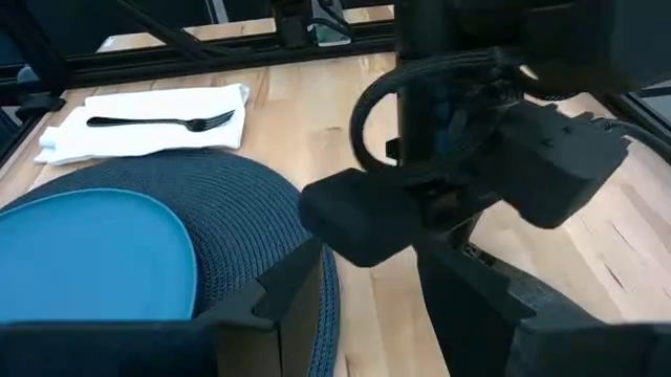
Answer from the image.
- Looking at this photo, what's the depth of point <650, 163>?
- 34.0 centimeters or so.
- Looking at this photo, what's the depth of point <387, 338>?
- 24.3 centimeters or so.
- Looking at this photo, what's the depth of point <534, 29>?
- 11.0 centimeters or so.
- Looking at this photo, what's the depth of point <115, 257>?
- 30.0 centimeters or so.
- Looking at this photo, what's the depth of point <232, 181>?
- 35.6 centimeters or so.
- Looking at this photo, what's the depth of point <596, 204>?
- 30.9 centimeters or so.
